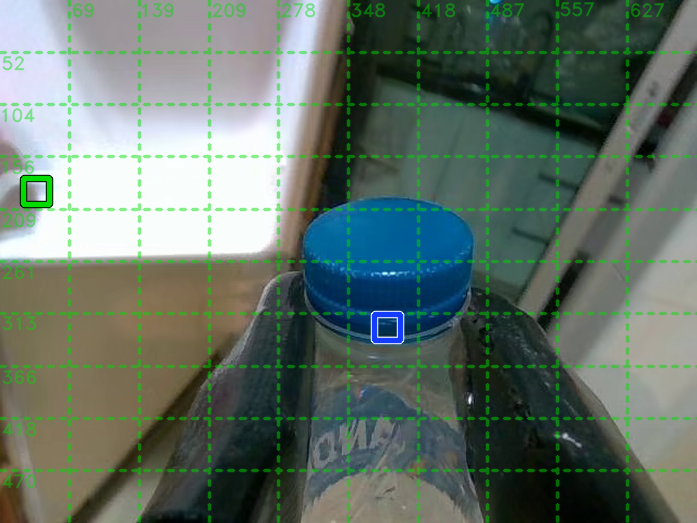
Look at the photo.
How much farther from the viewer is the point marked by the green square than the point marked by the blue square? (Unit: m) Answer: Around 0.220 meters.
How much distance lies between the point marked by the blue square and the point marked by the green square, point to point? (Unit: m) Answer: Around 0.310 meters.
